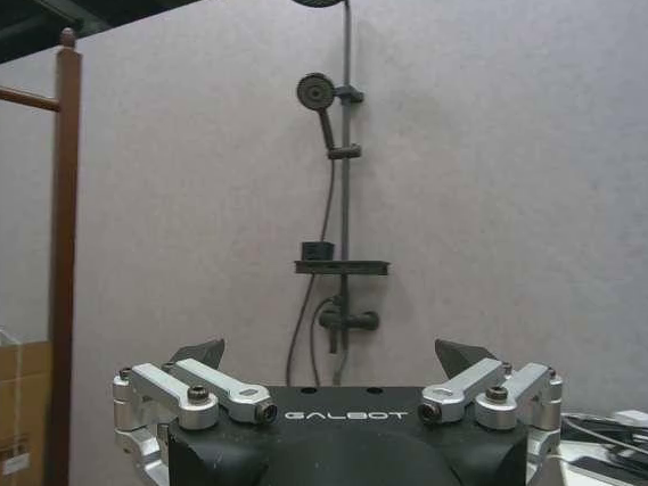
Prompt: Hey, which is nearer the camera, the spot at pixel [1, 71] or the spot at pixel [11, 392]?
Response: the spot at pixel [11, 392]

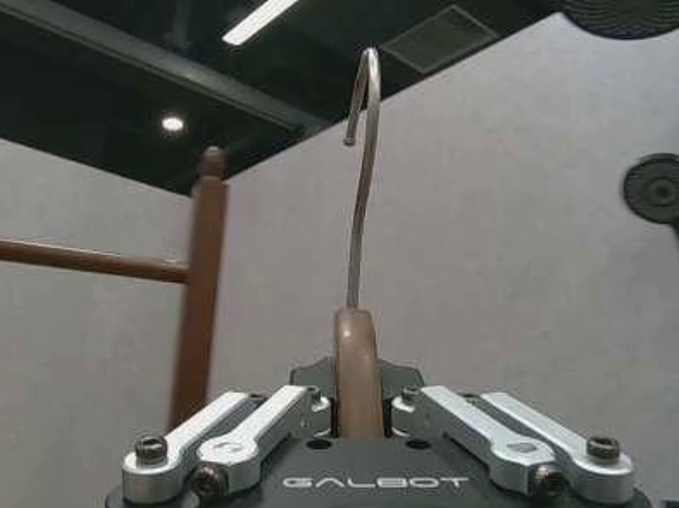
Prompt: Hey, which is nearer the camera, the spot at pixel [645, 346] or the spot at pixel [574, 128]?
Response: the spot at pixel [645, 346]

